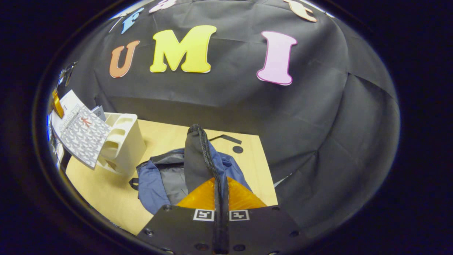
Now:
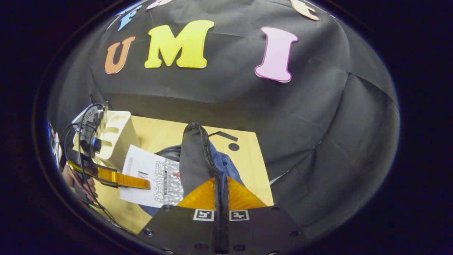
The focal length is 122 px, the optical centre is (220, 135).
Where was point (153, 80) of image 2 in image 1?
[158, 84]
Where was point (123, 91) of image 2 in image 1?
[128, 94]
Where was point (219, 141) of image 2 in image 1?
[223, 144]
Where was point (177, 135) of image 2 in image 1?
[182, 138]
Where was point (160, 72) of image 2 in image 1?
[165, 76]
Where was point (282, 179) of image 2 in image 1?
[286, 182]
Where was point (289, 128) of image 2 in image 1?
[292, 130]
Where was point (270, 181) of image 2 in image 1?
[275, 183]
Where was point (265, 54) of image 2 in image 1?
[266, 58]
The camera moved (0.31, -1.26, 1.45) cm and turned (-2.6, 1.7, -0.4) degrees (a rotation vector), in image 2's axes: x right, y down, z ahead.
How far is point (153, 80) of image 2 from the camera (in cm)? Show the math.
Match in image 1: (158, 84)
Lens distortion: too large to triangulate
Estimated depth ≈ 53.7 cm
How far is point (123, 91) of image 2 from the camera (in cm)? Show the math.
Match in image 1: (128, 94)
Lens distortion: too large to triangulate
Estimated depth ≈ 56.2 cm
